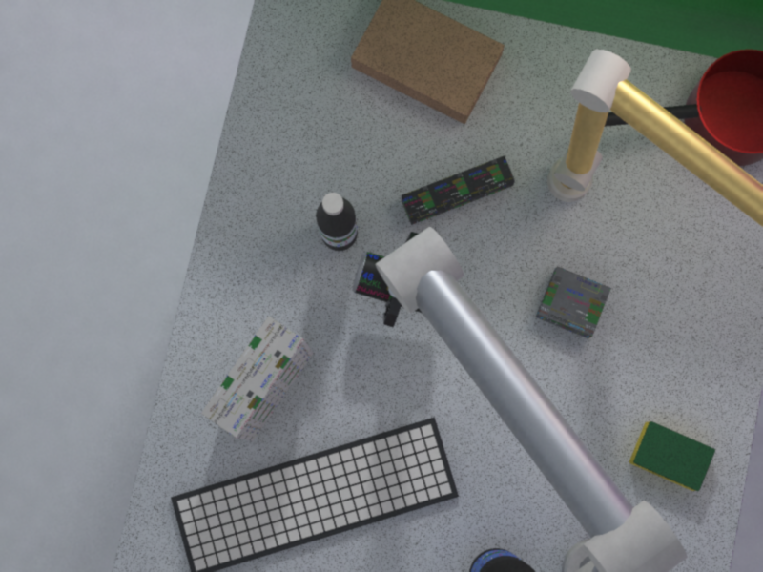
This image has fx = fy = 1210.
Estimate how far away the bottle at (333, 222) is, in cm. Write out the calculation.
Real span ≈ 5.6 cm
Edges: (319, 226), (355, 217)
Span in the image = sqrt((355 - 319)^2 + (226 - 217)^2) = 37 px
Depth = focal length * real span / span in the image = 1210 * 5.6 / 37 = 183.1 cm
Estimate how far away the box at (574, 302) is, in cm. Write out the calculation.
Real span ≈ 9.1 cm
Edges: (546, 291), (600, 313)
Span in the image = sqrt((600 - 546)^2 + (313 - 291)^2) = 58 px
Depth = focal length * real span / span in the image = 1210 * 9.1 / 58 = 189.8 cm
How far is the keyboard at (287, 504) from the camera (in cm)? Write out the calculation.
Real span ≈ 43.4 cm
Edges: (181, 537), (447, 456)
Span in the image = sqrt((447 - 181)^2 + (537 - 456)^2) = 278 px
Depth = focal length * real span / span in the image = 1210 * 43.4 / 278 = 188.9 cm
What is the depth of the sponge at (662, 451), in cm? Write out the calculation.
Real span ≈ 11.7 cm
Edges: (637, 440), (707, 471)
Span in the image = sqrt((707 - 637)^2 + (471 - 440)^2) = 77 px
Depth = focal length * real span / span in the image = 1210 * 11.7 / 77 = 183.9 cm
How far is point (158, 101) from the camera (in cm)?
286.1
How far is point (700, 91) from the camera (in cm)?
200.3
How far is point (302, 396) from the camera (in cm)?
193.8
